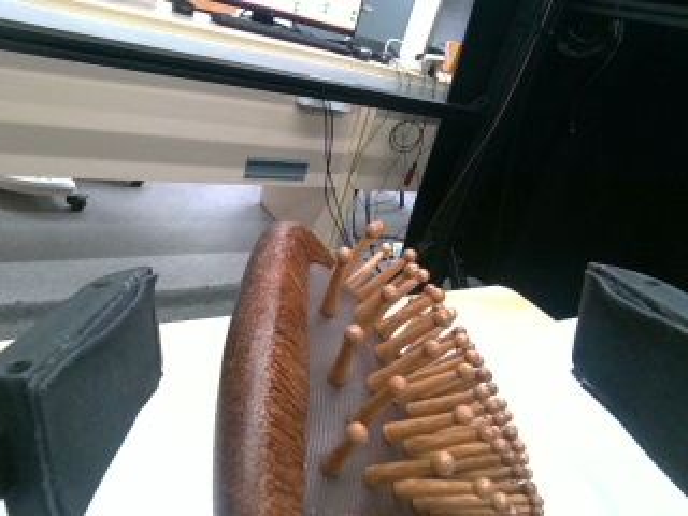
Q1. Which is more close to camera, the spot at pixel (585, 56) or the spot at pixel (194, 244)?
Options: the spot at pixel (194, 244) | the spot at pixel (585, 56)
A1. the spot at pixel (585, 56)

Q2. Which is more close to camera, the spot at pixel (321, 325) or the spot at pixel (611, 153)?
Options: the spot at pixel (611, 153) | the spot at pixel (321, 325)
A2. the spot at pixel (321, 325)

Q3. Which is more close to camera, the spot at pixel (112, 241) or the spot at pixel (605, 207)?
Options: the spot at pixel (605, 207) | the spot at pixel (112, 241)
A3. the spot at pixel (605, 207)

